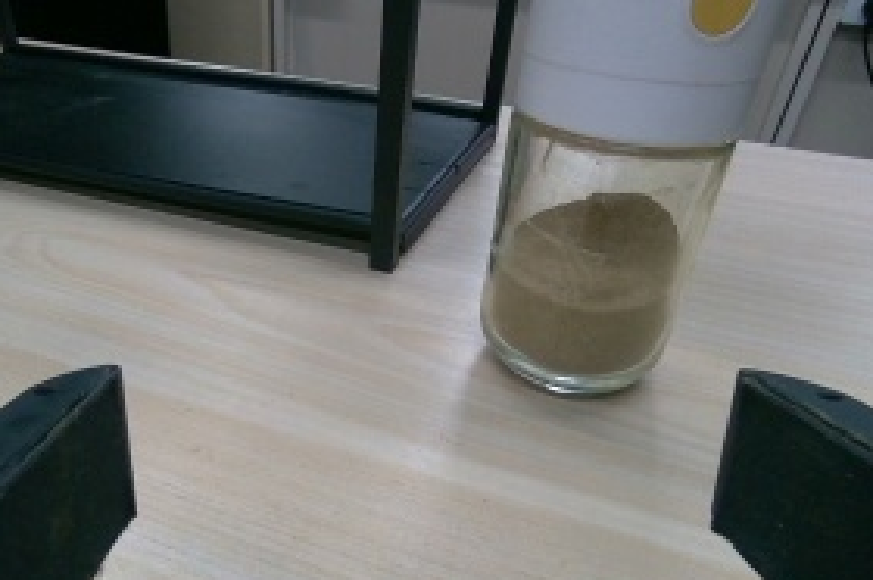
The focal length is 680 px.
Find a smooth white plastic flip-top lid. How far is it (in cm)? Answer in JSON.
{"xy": [646, 45], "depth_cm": 15.2}
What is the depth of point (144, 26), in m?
1.39
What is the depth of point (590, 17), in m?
0.16
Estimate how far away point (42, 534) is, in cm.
6.8
